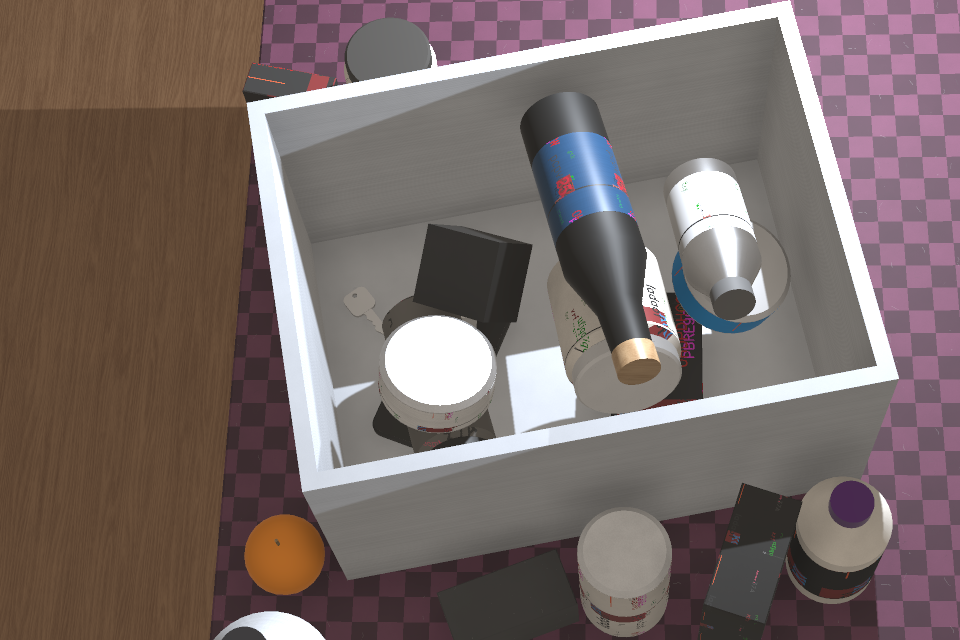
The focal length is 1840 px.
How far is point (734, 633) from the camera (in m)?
1.256
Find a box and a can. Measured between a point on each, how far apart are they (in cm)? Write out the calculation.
Box: pixel (749, 565), depth ≈ 122.5 cm
Can: pixel (437, 374), depth ≈ 131.2 cm
Difference in the image plane ≈ 24.4 cm
Depth difference = 131.2 - 122.5 = 8.7 cm
Straight-line distance = sqrt(difference in the image plane^2 + depth difference^2) = sqrt(24.4^2 + 8.7^2) = 25.9 cm
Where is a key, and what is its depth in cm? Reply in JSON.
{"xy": [363, 306], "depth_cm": 149.5}
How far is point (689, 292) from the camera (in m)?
1.365
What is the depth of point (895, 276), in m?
1.479
